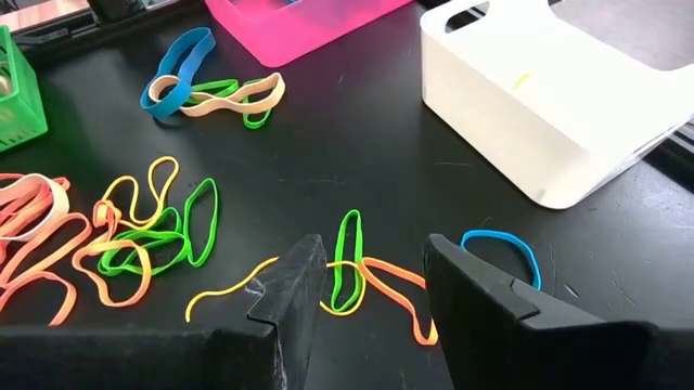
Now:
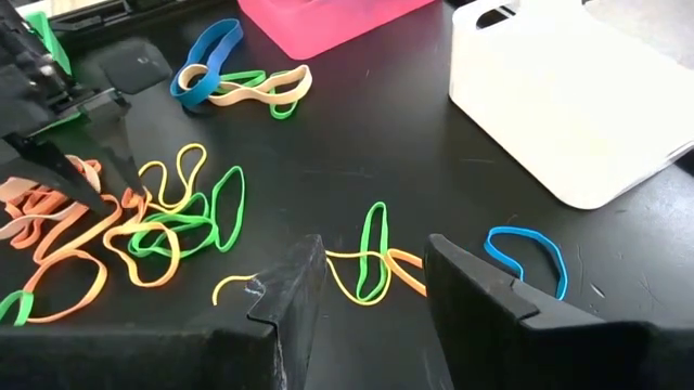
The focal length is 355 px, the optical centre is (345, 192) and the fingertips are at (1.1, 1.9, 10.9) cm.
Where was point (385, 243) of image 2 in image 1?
[359, 251]
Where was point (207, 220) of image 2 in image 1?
[179, 235]
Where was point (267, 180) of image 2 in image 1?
[241, 191]
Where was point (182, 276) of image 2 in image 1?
[154, 293]
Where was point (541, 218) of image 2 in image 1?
[515, 219]
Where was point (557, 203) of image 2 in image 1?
[530, 203]
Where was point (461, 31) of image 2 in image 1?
[430, 35]
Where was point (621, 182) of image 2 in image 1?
[592, 180]
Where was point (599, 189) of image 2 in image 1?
[570, 187]
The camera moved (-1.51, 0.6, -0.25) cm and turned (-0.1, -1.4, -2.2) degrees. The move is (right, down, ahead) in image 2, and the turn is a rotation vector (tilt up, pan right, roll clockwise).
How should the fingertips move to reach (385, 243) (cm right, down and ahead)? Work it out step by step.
Same point in image 1: (359, 251)
Lens distortion: small
Without the rotation = (359, 251) rotated by (0.1, 1.4, 2.2) degrees = (365, 251)
Parallax in x = 365 - 385 = -20 px
Pixels from centre = 365 - 345 = 20 px
Depth = (focal length * move right - pixels from centre * move ahead) / parallax = (355 * (-1.51) - 20 * (-0.25)) / (-20) = (-536.05 - (-5)) / (-20) = -531.05 / (-20) = 26.6 cm
Right of the camera = (x - centre x) * depth / focal length = (385 - 345) * 26.6 / 355 = 3.0 cm
Down from the camera = (y - centre y) * depth / focal length = (243 - 192) * 26.6 / 355 = 3.8 cm
From the fingertips = (right, down, depth) - fingertips = (3.0, 3.8, 26.6) - (1.1, 1.9, 10.9) = (1.9, 1.9, 15.7) cm
Between the fingers? no
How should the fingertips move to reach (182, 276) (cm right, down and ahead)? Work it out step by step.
Same point in image 1: (154, 293)
Lens distortion: small
Without the rotation = (154, 293) rotated by (0.1, 1.4, 2.2) degrees = (161, 284)
Parallax in x = 161 - 182 = -21 px
Pixels from centre = 161 - 345 = -184 px
Depth = (focal length * move right - pixels from centre * move ahead) / parallax = (355 * (-1.51) - (-184) * (-0.25)) / (-21) = (-536.05 - 46) / (-21) = -582.05 / (-21) = 27.7 cm
Right of the camera: about -12.8 cm
Down from the camera: about 6.7 cm
From the fingertips = (right, down, depth) - fingertips = (-12.8, 6.7, 27.7) - (1.1, 1.9, 10.9) = (-13.9, 4.8, 16.8) cm
Between the fingers? no
